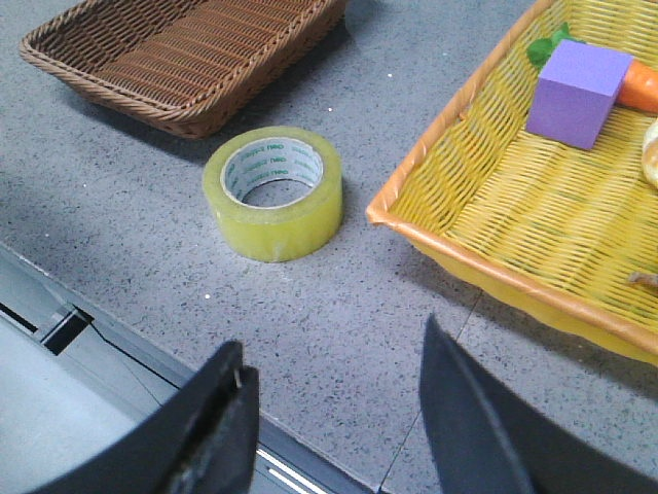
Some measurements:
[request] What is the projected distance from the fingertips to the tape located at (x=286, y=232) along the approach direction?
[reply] 10.1 in
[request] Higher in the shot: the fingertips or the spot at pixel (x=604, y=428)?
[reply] the fingertips
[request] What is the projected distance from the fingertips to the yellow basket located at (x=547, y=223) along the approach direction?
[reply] 11.0 in
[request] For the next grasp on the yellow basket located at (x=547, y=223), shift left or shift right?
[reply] right
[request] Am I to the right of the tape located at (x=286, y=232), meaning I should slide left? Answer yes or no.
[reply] yes
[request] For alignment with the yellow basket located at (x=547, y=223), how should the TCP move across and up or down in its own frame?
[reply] right by 6.6 in; down by 2.4 in
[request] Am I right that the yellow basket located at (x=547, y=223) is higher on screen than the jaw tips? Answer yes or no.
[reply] yes
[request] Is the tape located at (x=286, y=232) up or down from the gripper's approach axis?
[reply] down
